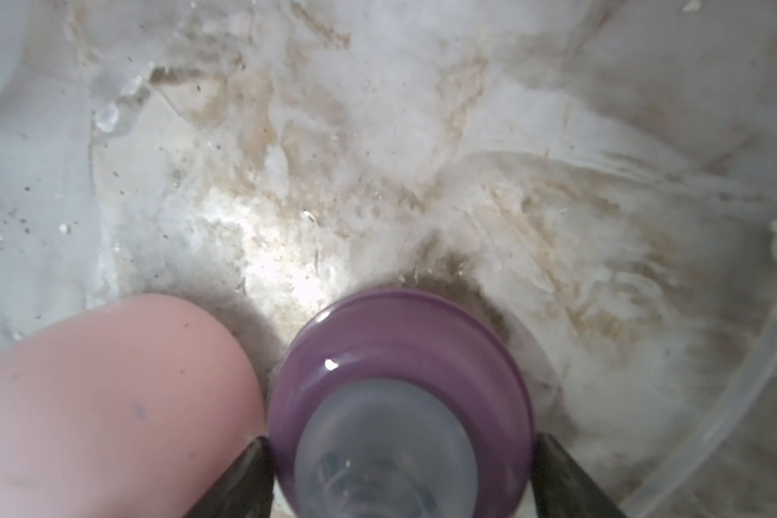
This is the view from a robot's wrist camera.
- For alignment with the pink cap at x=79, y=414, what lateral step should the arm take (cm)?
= left: 6.7
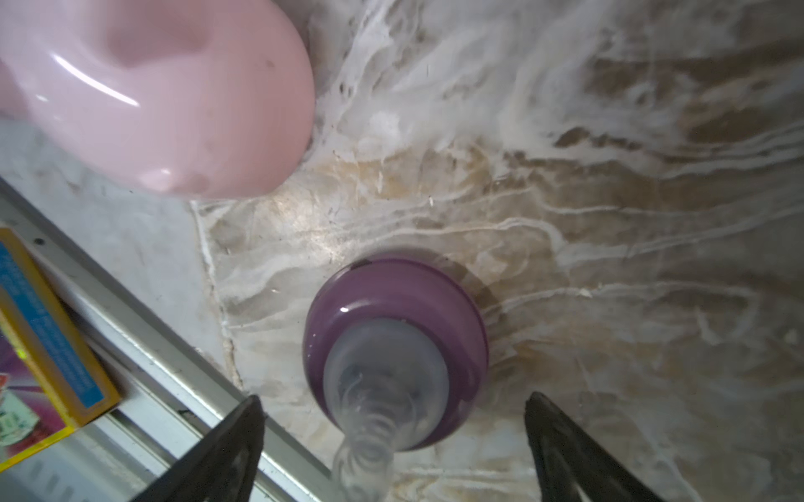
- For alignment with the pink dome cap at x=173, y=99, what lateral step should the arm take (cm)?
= left: 4.9
